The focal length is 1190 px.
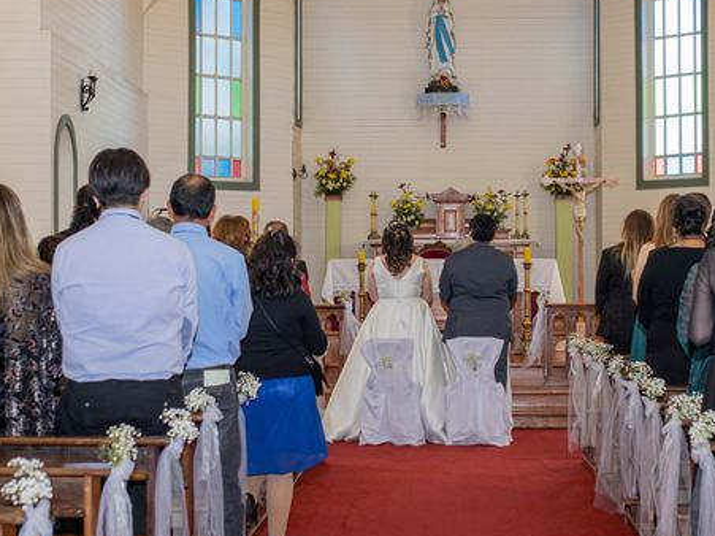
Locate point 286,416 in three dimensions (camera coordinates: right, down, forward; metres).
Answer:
(-0.36, 0.75, 6.09)

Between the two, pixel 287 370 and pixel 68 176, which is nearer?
pixel 287 370

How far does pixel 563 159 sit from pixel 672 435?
471 inches

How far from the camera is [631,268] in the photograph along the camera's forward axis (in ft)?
24.2

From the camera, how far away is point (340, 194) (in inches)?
663

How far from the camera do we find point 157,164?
15.7 metres

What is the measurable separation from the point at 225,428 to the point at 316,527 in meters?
1.65

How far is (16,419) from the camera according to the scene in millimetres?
4707

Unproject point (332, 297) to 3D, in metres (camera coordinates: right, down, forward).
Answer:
(-0.29, 0.34, 13.95)

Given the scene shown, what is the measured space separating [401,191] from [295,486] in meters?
9.56

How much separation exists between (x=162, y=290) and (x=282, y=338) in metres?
1.88

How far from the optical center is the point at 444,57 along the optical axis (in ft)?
55.8

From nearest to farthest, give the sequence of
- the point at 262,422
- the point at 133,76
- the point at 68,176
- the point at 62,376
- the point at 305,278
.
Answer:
the point at 62,376, the point at 262,422, the point at 305,278, the point at 68,176, the point at 133,76

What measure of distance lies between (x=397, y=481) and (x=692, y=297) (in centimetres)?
387

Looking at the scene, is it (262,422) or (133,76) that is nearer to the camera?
(262,422)

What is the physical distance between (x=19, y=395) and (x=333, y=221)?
1221 centimetres

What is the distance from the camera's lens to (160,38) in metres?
15.9

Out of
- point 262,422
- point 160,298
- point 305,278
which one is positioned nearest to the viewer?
point 160,298

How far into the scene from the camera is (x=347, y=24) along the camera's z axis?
690 inches

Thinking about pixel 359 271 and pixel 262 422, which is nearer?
pixel 262 422

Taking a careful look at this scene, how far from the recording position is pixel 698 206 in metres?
5.92

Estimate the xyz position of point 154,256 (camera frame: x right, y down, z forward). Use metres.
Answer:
(-0.72, -0.04, 4.28)

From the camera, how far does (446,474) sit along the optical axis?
8.29 meters
